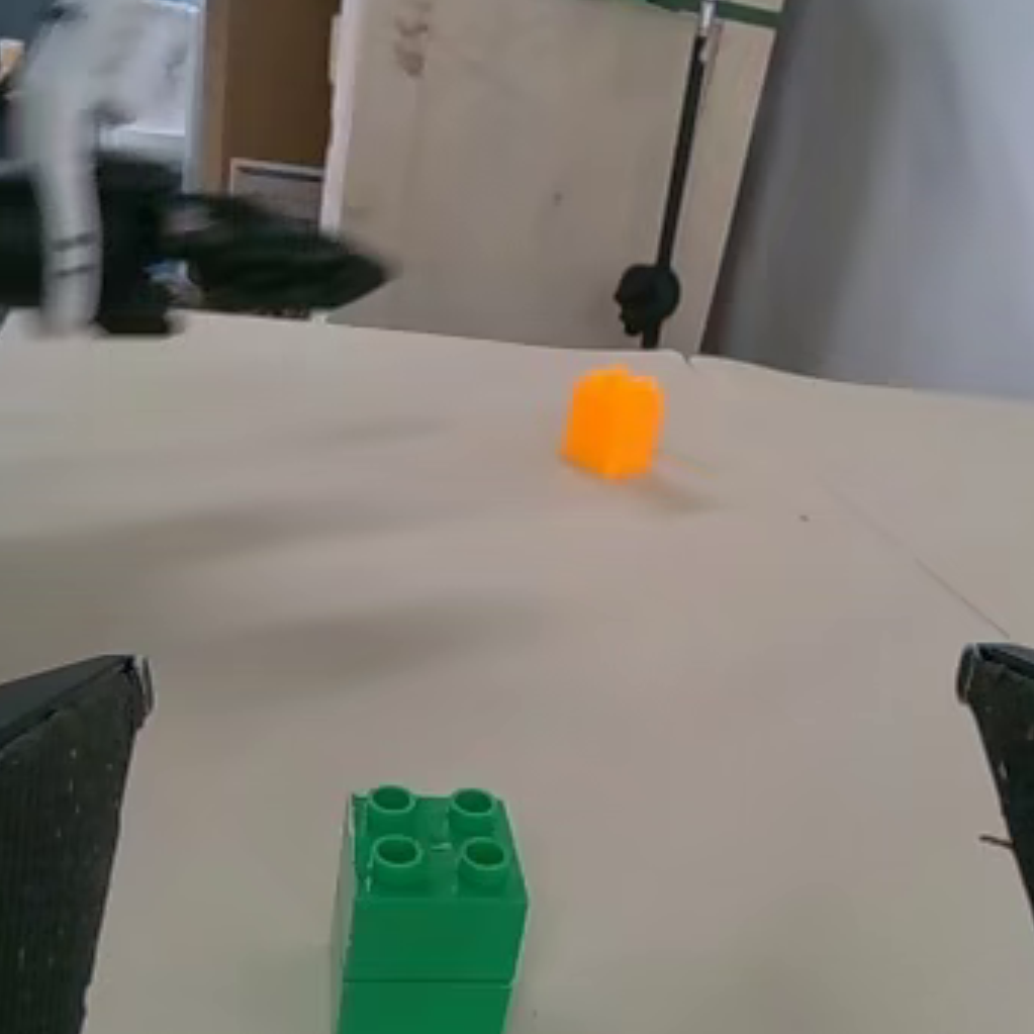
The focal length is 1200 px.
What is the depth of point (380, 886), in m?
0.212
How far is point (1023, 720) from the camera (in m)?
0.095
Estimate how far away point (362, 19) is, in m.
1.127
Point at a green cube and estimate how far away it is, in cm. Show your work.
Position in the image: (435, 923)
Edge pixels: (335, 923), (526, 923)
Size in the image = 526 − 335 = 191 px
True size ≈ 3.4 cm
Distance from the camera = focal length × true size / size in the image = 1200 × 3.4 / 191 = 21.4 cm
